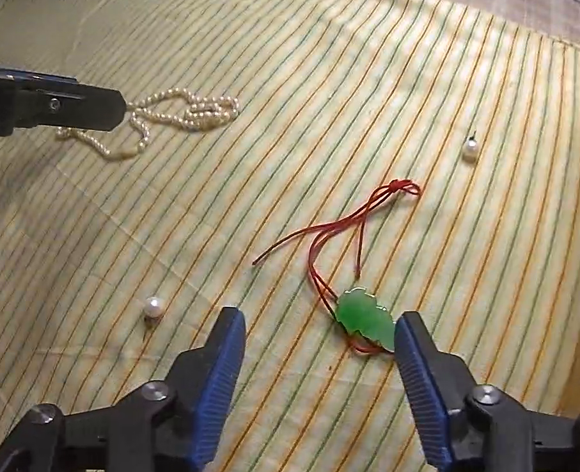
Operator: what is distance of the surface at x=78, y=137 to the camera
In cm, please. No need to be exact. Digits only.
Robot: 22
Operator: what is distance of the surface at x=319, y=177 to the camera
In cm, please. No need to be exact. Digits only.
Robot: 18
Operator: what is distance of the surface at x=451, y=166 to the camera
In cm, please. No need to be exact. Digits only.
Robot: 17
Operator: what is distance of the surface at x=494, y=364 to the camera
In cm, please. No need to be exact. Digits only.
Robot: 13
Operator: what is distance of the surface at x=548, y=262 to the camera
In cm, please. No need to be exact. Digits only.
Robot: 15
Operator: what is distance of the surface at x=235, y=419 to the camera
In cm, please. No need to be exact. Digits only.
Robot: 14
